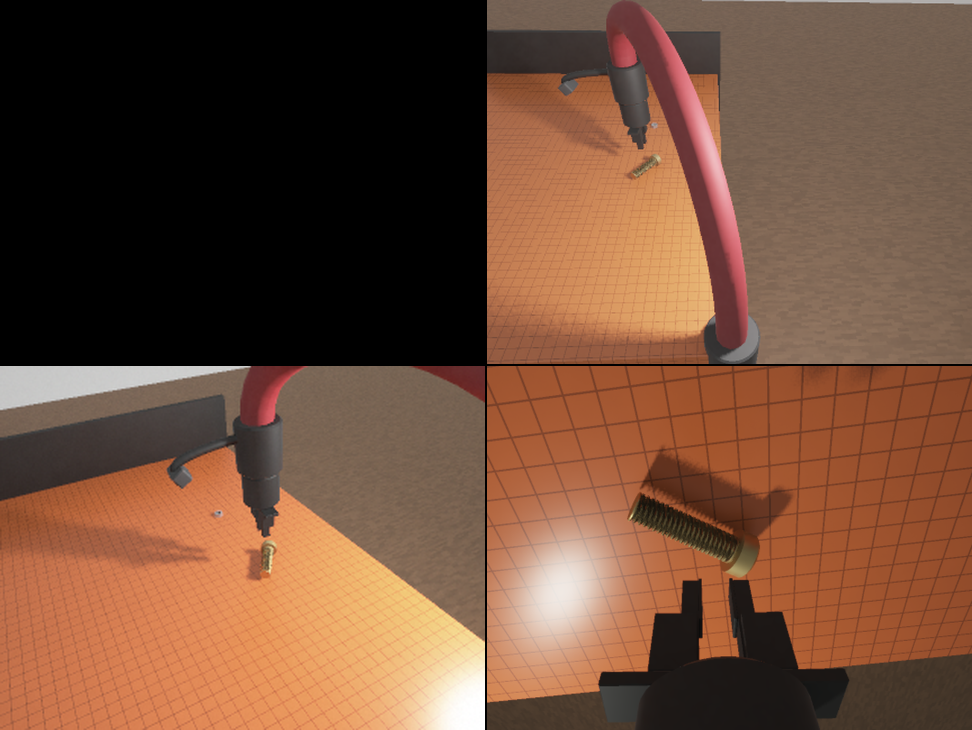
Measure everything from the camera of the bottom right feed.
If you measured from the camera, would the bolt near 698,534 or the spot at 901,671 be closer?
bolt near 698,534
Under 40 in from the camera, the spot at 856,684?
No.
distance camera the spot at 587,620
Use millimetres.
292
